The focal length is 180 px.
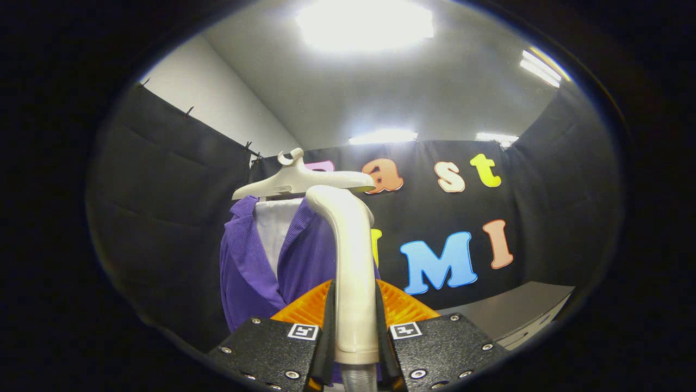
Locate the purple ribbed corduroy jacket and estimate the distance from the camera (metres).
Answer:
(255, 272), 0.277 metres

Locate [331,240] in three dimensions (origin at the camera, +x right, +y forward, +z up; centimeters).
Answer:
(-4.0, 30.7, -7.5)

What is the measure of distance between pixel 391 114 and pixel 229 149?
91.92 inches

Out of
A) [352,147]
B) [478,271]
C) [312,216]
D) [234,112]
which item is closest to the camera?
[312,216]

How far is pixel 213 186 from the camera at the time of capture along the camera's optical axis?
80.0 centimetres

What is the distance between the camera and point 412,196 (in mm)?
888

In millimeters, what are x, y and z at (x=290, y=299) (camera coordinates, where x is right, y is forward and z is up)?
(-113, 259, -197)

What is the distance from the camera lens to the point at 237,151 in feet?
3.516

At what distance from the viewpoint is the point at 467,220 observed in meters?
0.759

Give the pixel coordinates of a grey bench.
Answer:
(522, 310)

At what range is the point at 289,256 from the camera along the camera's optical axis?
0.297 metres

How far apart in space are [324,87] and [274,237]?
2.423m

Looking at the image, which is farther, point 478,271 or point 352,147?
point 352,147

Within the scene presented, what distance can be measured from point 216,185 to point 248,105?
164.1cm

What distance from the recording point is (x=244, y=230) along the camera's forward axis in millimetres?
311

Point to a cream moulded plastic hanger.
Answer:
(299, 182)

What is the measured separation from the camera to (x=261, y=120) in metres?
1.962

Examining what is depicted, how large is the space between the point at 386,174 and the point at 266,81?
7.365 feet

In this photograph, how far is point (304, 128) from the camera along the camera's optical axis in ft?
9.082

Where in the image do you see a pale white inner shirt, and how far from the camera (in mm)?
(274,228), 343 mm

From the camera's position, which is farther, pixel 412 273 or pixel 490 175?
pixel 490 175
